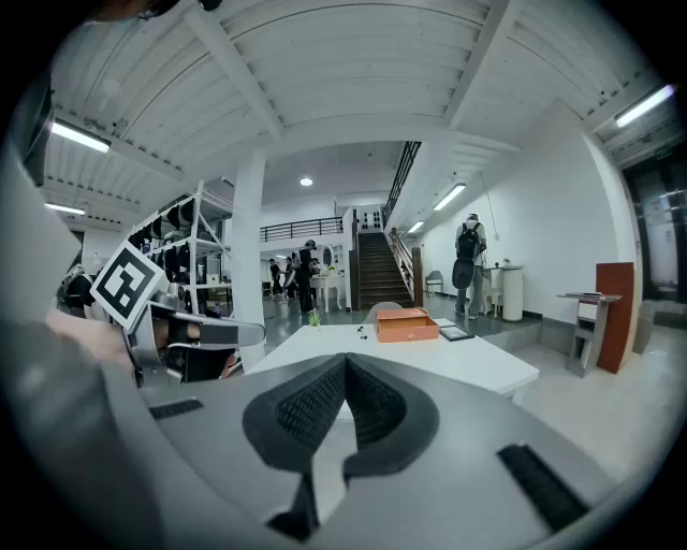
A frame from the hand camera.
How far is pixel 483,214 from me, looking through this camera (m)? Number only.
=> 2.38
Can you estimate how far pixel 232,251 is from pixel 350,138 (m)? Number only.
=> 1.91
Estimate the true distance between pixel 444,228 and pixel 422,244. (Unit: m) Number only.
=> 1.34
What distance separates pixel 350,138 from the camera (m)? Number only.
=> 1.60
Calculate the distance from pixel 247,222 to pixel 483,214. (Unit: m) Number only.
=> 3.78
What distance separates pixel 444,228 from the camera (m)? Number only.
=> 3.75
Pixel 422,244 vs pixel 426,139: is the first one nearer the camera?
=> no
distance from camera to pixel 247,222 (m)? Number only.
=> 1.60
